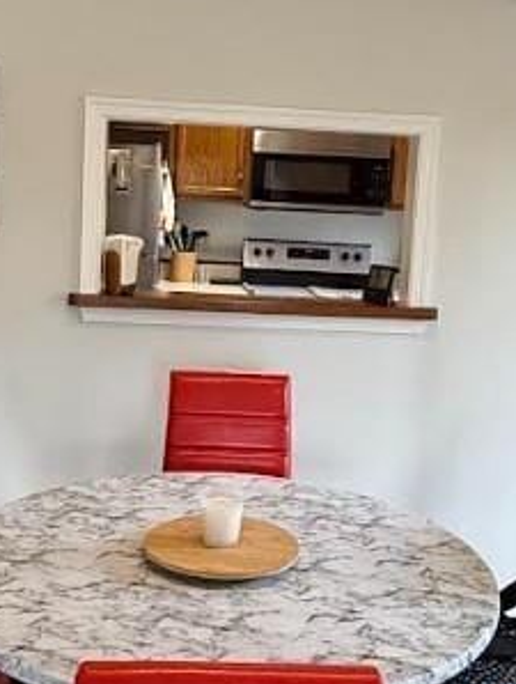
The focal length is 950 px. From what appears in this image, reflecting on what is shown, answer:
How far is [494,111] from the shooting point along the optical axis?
3053 millimetres

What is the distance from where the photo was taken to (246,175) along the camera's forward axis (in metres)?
5.10

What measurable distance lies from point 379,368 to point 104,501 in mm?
1291

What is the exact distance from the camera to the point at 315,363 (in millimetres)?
3129

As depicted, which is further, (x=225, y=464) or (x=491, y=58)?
(x=491, y=58)

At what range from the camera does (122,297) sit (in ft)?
9.78

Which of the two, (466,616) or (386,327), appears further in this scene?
(386,327)

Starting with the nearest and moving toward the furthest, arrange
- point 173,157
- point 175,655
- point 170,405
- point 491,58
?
point 175,655 → point 170,405 → point 491,58 → point 173,157

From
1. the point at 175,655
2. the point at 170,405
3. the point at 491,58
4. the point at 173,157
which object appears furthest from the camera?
the point at 173,157

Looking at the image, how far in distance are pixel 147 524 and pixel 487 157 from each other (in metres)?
1.74

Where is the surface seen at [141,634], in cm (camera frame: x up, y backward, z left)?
(-47, -153, 19)

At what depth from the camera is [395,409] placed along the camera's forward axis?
3184mm

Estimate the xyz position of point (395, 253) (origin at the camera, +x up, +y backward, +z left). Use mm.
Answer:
(516, -5532, -796)

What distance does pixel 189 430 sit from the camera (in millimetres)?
2548

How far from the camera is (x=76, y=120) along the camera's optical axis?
2905 mm

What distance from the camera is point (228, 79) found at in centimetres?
293

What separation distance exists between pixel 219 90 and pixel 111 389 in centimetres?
101

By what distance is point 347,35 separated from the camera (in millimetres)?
2950

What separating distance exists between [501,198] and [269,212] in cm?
247

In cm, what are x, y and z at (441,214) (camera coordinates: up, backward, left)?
(41, -309, -59)

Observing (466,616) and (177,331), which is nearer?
(466,616)

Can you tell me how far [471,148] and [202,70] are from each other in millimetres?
895

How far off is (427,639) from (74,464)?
70.0 inches
